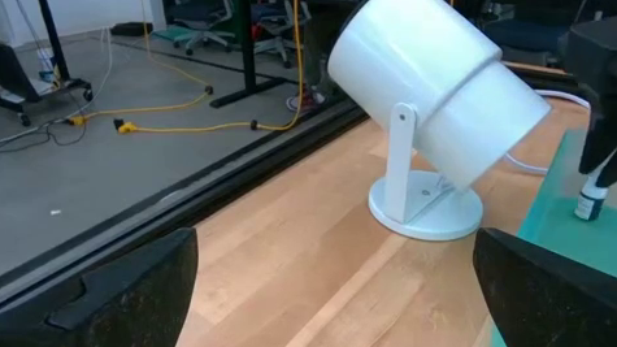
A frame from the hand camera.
The camera is separated from the spot at (68, 181) by one hundred seventy-seven centimetres.
The camera is separated from the spot at (482, 0) by one hundred centimetres.
The camera is separated from the spot at (283, 83) by two hundred eighty-two centimetres.
The camera is separated from the spot at (444, 306) by thirty-one centimetres.
The camera is separated from the spot at (595, 117) by thirty-four centimetres.
The camera is separated from the spot at (276, 102) by two hundred fifty-five centimetres.
The range from the camera to the spot at (530, 38) is one hundred thirty-five centimetres.
